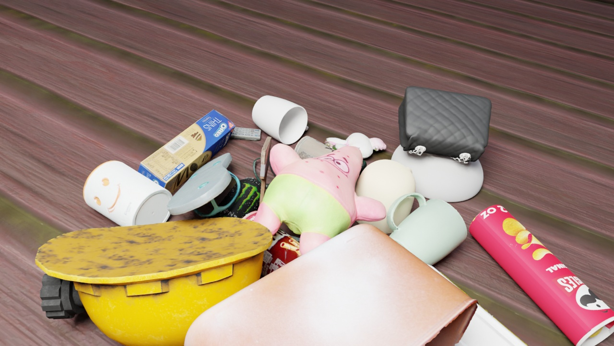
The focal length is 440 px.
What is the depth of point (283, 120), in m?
0.865
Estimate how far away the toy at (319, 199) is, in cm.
63.8
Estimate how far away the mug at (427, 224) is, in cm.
66.2
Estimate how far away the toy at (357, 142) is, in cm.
87.8
